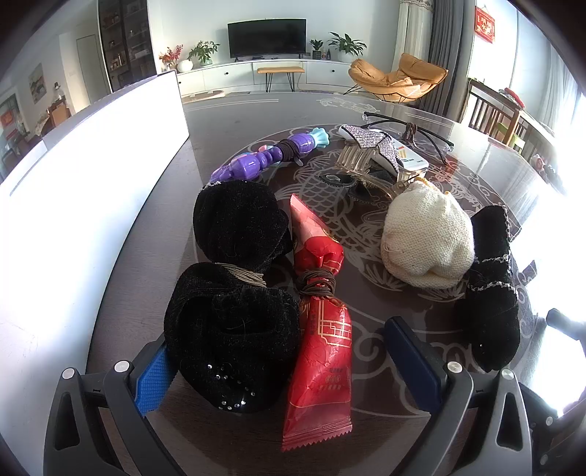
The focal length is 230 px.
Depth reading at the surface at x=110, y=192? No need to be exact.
It's about 123 millimeters away.
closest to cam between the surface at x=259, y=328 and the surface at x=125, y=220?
Looks like the surface at x=259, y=328.
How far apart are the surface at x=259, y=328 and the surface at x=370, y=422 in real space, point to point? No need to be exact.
Roughly 75 millimeters in a straight line.
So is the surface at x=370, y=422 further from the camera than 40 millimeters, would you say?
Yes
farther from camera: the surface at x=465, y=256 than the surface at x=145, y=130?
No
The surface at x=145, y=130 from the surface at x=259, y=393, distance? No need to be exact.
roughly 220 millimeters
